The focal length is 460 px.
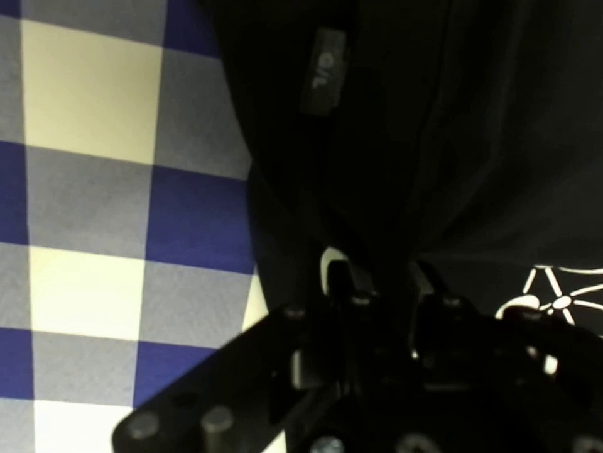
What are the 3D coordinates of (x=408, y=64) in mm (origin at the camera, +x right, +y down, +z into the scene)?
(36, -54, 156)

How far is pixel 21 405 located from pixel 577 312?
0.855 feet

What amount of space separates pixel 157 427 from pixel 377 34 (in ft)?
0.431

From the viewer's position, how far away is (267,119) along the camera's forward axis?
0.159 metres

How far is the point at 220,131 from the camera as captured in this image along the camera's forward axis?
0.168m

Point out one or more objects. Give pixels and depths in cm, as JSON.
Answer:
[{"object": "black cloth", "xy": [517, 170], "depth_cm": 17.4}]

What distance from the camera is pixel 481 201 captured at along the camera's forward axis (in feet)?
0.574

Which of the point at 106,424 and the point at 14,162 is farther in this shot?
the point at 106,424

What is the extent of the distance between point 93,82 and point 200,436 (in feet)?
0.407

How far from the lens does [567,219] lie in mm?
187

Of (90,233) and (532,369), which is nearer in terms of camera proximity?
(532,369)

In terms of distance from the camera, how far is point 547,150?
172 mm

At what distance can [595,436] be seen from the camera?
75 millimetres

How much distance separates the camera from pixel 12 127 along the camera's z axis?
0.516ft

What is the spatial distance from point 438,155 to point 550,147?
4.4cm

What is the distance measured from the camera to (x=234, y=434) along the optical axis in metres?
0.085

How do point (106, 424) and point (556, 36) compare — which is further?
point (106, 424)

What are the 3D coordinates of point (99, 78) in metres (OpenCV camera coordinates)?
(-0.068, -0.050, 0.154)
